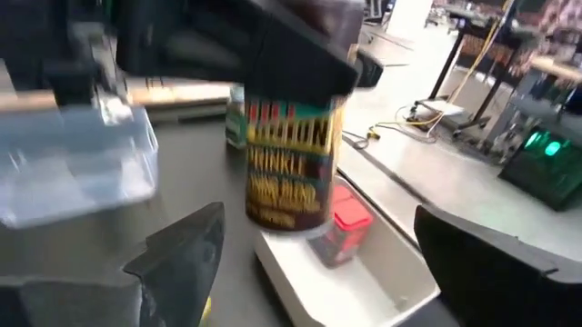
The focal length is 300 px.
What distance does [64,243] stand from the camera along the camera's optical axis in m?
0.36

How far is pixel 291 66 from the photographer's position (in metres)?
0.11

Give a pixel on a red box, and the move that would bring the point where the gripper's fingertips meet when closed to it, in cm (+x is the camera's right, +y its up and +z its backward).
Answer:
(350, 222), offset (5.4, -4.8, -24.0)

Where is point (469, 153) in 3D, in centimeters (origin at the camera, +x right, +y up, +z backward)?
(165.5, 11.9, -279.0)

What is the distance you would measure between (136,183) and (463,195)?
91.48 inches

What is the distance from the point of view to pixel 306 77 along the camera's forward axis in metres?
0.11

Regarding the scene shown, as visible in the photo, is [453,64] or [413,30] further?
[413,30]

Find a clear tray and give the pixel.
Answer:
(84, 171)

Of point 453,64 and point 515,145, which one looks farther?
point 453,64

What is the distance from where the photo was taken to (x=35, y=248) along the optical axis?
346mm

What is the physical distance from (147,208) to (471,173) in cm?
267.5

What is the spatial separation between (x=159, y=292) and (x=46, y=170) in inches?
20.32

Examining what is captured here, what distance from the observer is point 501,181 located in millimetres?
2472

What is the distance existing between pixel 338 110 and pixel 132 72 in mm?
81

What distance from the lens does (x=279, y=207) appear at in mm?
146

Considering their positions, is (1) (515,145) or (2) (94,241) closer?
(2) (94,241)

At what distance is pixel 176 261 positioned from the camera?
0.07 meters

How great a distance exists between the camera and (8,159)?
0.41m

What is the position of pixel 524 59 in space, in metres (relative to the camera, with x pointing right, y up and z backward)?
(2.256, 1.058, -2.884)
